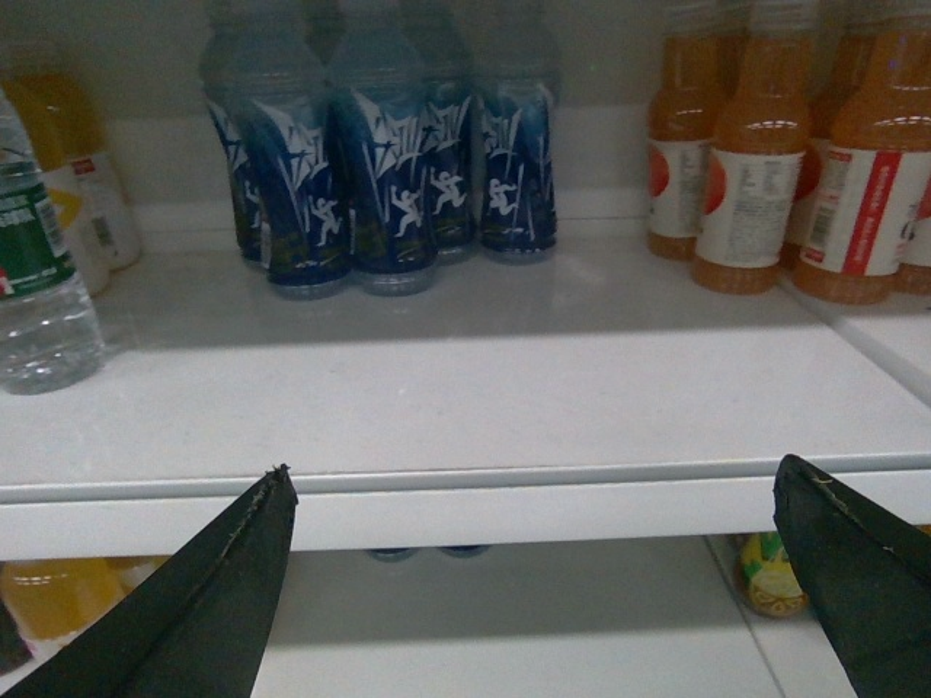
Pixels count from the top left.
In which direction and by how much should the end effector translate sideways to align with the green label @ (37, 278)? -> Left: 9.9 inches
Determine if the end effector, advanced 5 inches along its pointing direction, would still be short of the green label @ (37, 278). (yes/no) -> Yes
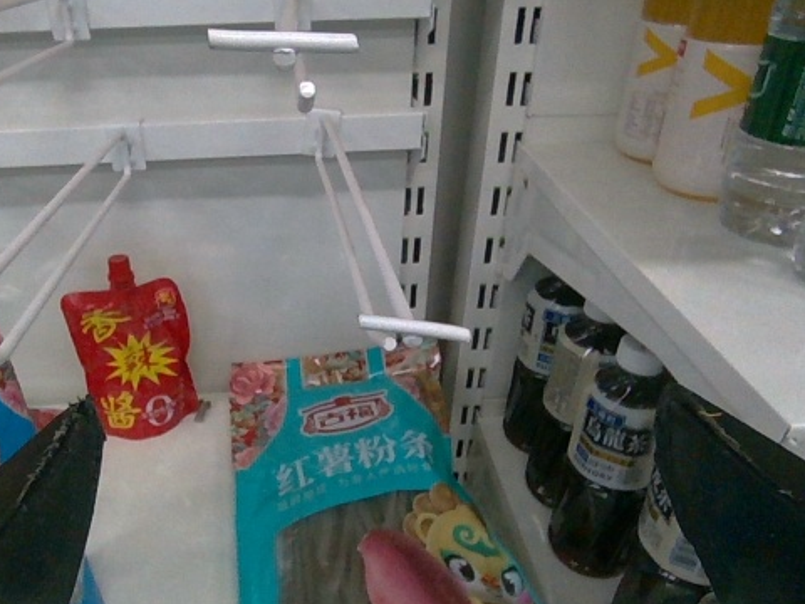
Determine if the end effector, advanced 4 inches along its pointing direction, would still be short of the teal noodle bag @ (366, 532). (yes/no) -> Yes
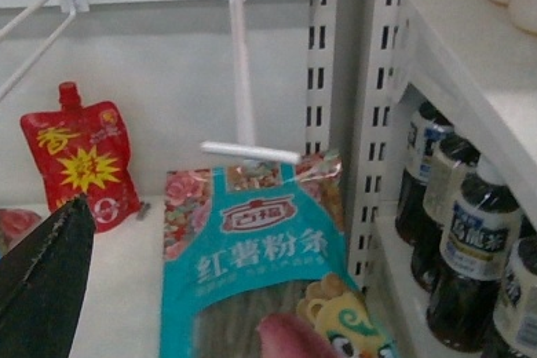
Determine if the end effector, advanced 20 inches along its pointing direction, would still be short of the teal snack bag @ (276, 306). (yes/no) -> No
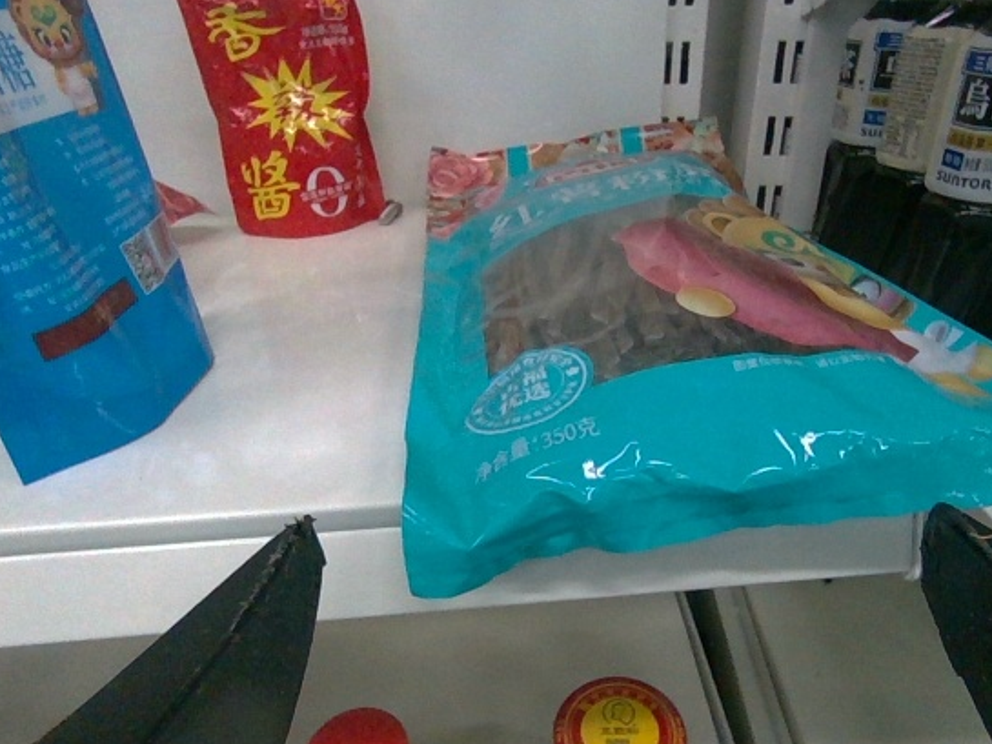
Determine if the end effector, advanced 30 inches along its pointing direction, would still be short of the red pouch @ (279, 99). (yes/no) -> No
